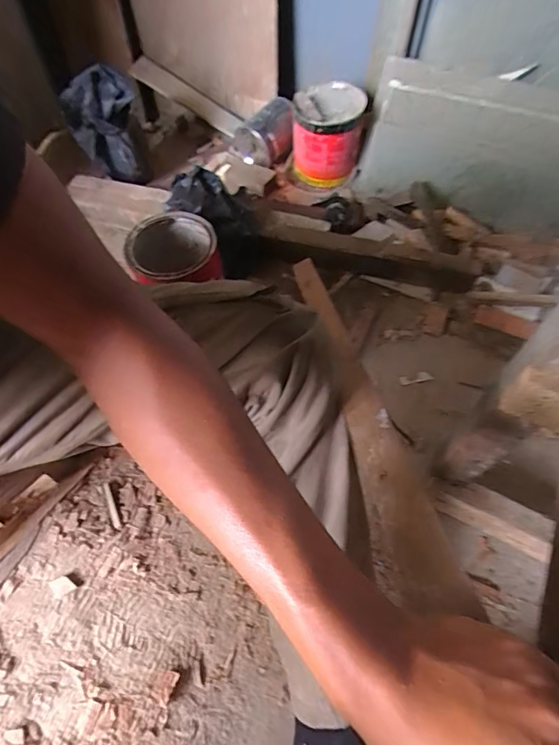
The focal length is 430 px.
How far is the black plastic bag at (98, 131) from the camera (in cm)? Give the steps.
Endpoints: (96, 63), (122, 182)
Real span ~ 25.8 cm
Span in pixels = sqrt((122 - 96)**2 + (182 - 63)**2) = 122 px
Distance = focal length * real span / span in pixels = 430 * 25.8 / 122 = 90.9 cm
